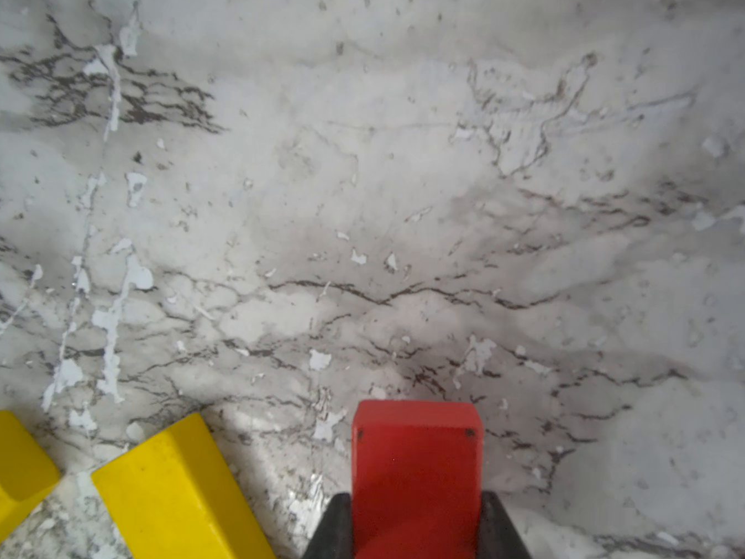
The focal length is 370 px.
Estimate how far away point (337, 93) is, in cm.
10.8
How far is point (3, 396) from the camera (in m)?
0.124
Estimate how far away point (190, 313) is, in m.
0.117
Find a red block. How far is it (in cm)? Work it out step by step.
Pixel: (419, 440)
Opposite edges: (352, 520), (478, 522)
Span in the image = sqrt((478 - 352)^2 + (522 - 520)^2) = 126 px
Actual span: about 2.7 cm
Depth = focal length * actual span / span in the image = 370 * 2.7 / 126 = 7.9 cm
